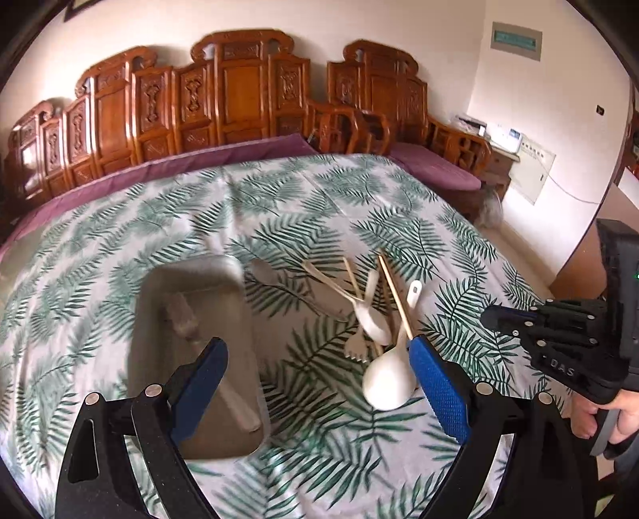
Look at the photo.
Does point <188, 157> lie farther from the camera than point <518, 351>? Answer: Yes
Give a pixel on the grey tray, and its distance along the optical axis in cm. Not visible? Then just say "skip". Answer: <191, 351>, 23 cm
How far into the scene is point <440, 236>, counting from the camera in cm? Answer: 42
